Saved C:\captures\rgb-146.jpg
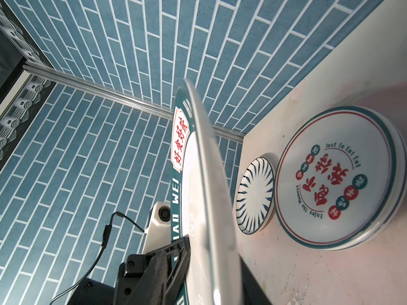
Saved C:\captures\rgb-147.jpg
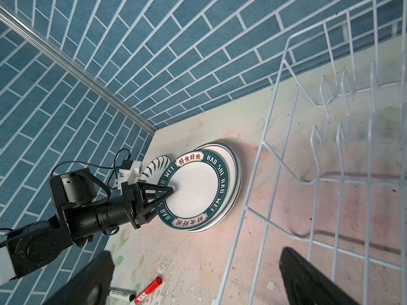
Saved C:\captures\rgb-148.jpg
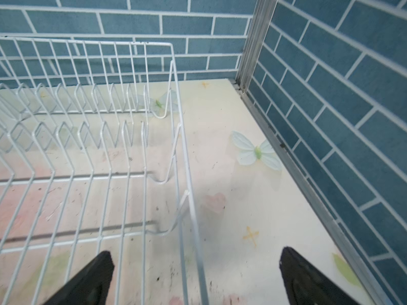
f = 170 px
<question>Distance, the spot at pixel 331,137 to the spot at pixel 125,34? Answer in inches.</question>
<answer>18.3</answer>
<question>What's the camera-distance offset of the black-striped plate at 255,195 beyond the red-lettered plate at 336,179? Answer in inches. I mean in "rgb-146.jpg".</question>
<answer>9.7</answer>
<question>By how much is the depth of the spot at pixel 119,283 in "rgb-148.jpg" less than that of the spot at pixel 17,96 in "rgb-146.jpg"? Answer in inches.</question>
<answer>18.5</answer>
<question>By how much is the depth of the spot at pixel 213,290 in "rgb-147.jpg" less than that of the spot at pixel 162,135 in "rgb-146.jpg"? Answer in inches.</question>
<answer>17.9</answer>
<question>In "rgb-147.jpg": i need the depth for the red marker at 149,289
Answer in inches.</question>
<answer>13.9</answer>
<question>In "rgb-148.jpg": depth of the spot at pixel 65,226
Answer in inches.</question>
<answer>8.4</answer>
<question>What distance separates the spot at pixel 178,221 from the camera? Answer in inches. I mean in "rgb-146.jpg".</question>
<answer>6.8</answer>
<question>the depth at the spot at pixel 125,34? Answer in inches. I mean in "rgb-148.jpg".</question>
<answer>15.2</answer>
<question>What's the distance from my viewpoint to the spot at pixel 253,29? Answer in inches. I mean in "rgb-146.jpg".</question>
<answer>16.0</answer>
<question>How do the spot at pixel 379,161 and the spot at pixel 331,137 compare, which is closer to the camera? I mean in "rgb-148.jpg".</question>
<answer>spot at pixel 379,161</answer>
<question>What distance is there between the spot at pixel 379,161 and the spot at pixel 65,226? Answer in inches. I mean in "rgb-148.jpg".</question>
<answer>17.5</answer>
